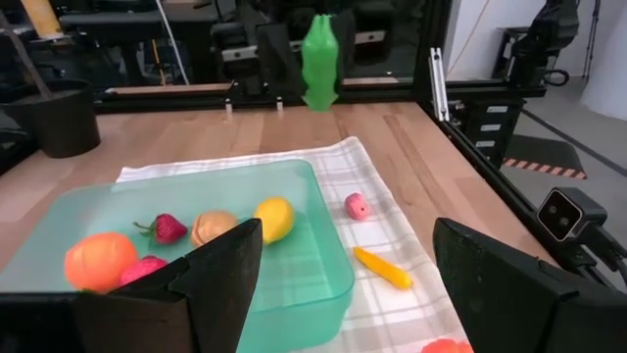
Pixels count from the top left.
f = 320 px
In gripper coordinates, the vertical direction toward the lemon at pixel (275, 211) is down.
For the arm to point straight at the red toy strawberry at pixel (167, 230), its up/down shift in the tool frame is 0.108 m down.
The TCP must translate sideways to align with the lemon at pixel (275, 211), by 0.053 m left.
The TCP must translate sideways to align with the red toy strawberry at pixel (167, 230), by 0.168 m left.
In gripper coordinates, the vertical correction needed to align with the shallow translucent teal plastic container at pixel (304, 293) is 0.143 m down.
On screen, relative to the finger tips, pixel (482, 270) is lower.
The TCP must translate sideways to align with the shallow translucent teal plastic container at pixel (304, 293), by 0.022 m left.
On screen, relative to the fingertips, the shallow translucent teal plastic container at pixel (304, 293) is lower.
